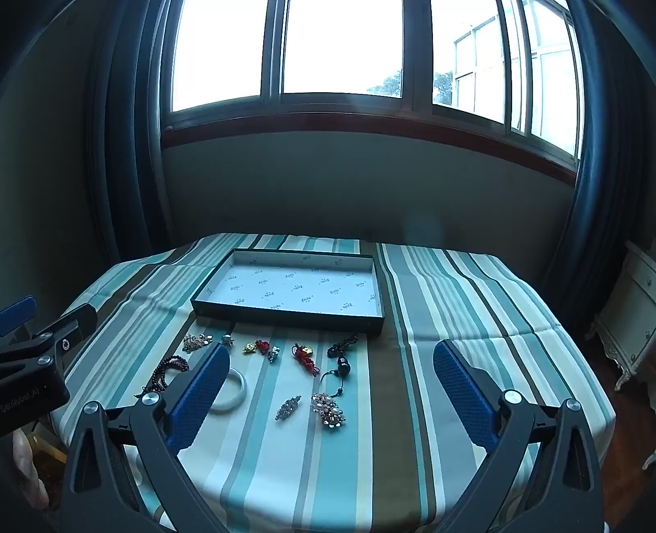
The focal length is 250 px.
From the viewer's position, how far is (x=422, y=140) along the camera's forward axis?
2.582 ft

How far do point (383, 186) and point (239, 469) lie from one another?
3.052 ft

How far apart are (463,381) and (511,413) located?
0.026 metres

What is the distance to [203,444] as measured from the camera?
0.702 ft

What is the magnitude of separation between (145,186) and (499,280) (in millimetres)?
1275

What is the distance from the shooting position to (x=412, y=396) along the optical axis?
291mm

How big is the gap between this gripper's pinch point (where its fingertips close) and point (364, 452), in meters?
0.192

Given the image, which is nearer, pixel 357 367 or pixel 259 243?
pixel 357 367

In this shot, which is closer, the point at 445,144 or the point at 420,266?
the point at 420,266

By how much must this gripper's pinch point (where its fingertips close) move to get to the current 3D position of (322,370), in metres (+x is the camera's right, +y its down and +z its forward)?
(-0.012, 0.097, 0.203)

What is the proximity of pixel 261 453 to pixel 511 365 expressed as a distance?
394 mm

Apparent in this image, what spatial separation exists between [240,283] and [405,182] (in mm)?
707

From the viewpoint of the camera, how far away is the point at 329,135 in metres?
0.803

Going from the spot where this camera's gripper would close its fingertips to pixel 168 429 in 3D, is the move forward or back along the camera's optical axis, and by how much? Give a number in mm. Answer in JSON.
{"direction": "back", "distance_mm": 74}

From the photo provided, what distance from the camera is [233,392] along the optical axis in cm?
28.8

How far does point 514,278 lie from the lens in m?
0.581

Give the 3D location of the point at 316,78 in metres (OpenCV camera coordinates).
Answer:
(-0.059, -0.819, 0.810)

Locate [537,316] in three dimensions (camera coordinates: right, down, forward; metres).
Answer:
(0.469, 0.096, 0.418)

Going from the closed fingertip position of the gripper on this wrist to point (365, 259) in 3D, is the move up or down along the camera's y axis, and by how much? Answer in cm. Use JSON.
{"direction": "up", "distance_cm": 7.0}

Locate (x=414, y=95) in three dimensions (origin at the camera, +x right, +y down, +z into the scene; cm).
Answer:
(34.7, -74.5, 80.3)

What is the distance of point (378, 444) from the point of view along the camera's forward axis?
23.4 cm

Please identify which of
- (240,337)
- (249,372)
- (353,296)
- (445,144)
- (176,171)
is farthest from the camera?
(176,171)

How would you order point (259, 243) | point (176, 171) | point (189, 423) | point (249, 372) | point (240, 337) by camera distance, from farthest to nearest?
point (176, 171) > point (259, 243) > point (240, 337) > point (249, 372) > point (189, 423)

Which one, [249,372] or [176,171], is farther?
[176,171]

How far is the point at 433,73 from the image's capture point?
2.466 feet

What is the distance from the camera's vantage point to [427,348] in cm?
36.4

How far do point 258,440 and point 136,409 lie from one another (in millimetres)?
233
